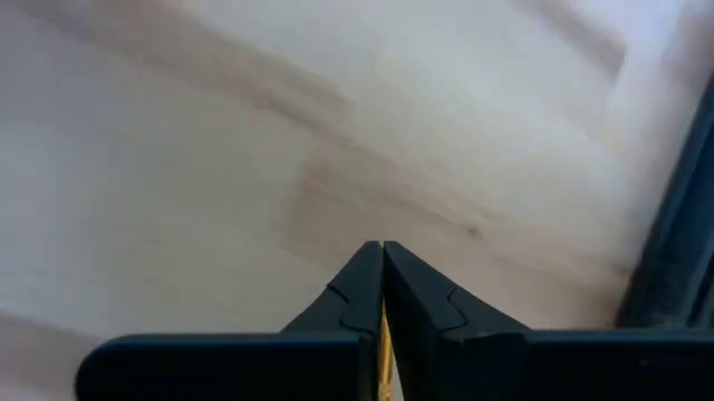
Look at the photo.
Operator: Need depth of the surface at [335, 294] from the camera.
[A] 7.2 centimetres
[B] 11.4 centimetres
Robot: [A] 7.2 centimetres
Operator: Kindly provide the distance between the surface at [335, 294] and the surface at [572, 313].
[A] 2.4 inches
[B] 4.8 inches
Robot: [B] 4.8 inches
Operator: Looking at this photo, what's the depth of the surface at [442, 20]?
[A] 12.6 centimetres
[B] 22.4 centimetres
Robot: [A] 12.6 centimetres
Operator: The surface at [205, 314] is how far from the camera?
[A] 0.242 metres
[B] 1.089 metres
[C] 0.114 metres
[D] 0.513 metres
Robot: [C] 0.114 metres
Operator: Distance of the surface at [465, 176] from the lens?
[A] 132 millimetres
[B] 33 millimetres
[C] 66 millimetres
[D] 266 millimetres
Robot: [A] 132 millimetres
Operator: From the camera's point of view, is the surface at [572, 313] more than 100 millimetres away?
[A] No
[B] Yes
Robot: [B] Yes
